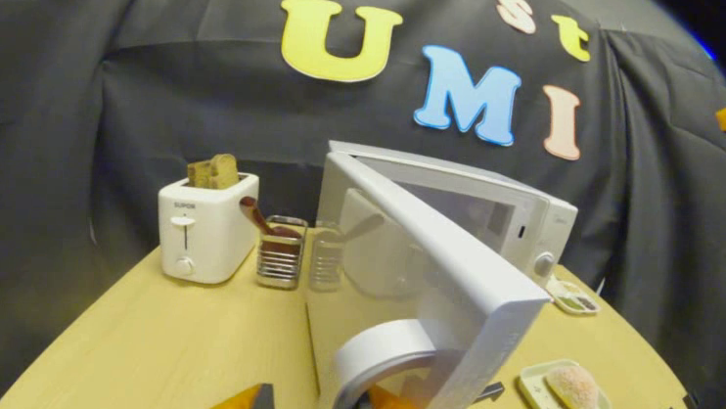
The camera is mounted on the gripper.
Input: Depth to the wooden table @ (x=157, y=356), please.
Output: around 10.8 inches
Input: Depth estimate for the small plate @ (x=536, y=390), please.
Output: around 12.9 inches
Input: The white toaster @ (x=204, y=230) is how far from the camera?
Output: around 16.7 inches
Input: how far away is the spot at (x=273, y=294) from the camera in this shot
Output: around 18.8 inches
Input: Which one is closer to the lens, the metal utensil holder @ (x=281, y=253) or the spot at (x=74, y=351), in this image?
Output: the spot at (x=74, y=351)
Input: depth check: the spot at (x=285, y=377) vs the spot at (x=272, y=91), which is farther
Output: the spot at (x=272, y=91)
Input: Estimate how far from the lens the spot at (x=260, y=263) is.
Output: around 19.0 inches
